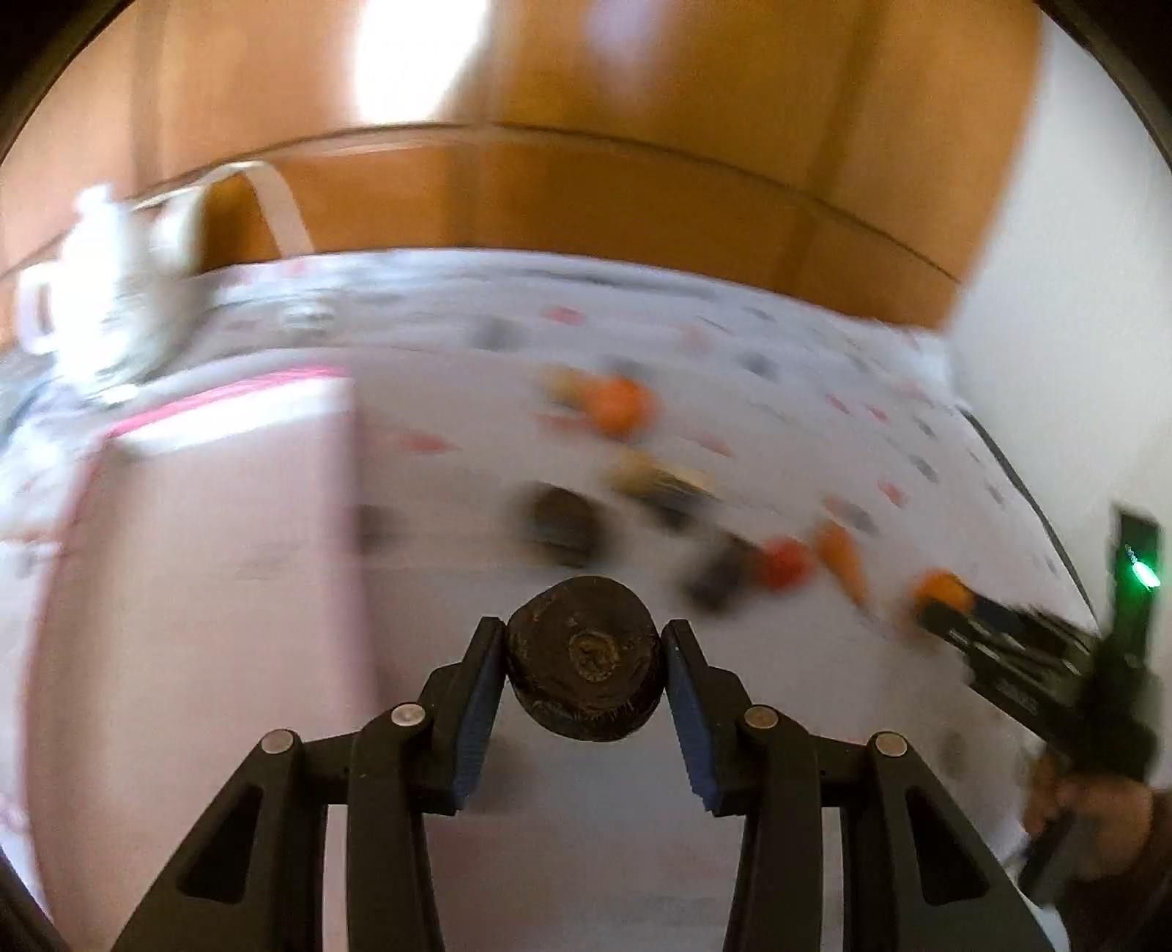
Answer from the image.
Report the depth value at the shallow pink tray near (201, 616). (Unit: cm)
14.3 cm

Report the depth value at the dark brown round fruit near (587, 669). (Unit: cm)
10.5 cm

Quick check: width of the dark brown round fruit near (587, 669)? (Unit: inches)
1.5 in

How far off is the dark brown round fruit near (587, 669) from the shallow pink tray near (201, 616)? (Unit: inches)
6.9 in

